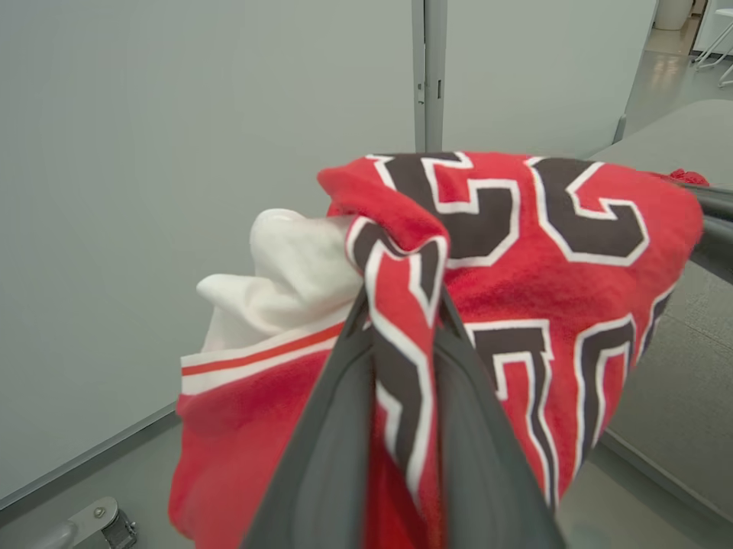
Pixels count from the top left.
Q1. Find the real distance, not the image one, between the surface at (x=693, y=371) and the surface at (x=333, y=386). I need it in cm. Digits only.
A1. 52.0

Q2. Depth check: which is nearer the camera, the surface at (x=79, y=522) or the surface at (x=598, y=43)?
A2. surface at (x=79, y=522)

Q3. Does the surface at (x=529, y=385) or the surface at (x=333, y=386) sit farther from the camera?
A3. surface at (x=529, y=385)

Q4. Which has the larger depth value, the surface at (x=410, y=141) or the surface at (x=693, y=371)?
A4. surface at (x=410, y=141)

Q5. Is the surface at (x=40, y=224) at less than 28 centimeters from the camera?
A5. no

